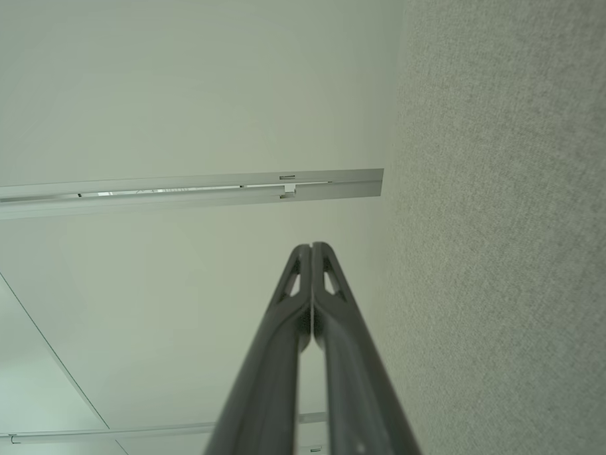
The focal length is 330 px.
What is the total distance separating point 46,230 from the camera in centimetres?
77.8

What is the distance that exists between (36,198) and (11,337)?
1.756 ft

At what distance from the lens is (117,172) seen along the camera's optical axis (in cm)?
71.8

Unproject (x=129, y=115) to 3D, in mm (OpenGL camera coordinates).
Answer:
(-353, 229, -656)

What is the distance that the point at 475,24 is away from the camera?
0.199 metres

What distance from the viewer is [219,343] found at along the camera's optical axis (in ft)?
3.399

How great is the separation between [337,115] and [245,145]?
0.677ft

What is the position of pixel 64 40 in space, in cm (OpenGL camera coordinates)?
(-43.8, 34.3, -57.8)

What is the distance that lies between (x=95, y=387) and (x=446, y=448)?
125.6cm

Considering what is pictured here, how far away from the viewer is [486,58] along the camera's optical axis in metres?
0.191

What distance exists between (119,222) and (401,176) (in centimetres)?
70.7

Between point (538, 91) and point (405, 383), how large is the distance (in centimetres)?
29.9

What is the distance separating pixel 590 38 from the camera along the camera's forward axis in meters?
0.125

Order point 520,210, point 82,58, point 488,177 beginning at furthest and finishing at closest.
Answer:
1. point 82,58
2. point 488,177
3. point 520,210

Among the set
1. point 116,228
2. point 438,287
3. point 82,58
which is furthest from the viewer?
point 116,228

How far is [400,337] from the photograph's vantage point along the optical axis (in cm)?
35.7

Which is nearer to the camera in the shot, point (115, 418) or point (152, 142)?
point (152, 142)

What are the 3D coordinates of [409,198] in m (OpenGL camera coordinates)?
(0.103, 0.028, -0.314)

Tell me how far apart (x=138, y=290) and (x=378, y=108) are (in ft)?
2.554

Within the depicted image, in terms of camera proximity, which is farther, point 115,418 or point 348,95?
point 115,418

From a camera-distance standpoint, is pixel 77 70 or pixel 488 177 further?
pixel 77 70

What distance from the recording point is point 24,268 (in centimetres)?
83.5

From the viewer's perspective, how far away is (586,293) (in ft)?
0.445
